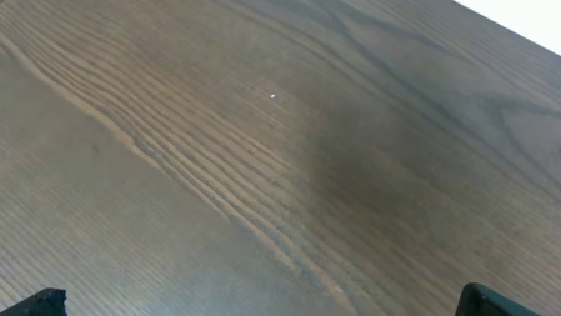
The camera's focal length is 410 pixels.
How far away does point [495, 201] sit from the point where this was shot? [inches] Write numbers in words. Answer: fifteen inches
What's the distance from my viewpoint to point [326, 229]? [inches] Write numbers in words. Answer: fifteen inches
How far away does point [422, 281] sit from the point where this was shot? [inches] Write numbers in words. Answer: fourteen inches
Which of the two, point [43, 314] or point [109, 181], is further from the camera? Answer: point [109, 181]
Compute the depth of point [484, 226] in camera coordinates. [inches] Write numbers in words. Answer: fifteen inches
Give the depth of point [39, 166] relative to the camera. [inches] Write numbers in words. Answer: fifteen inches
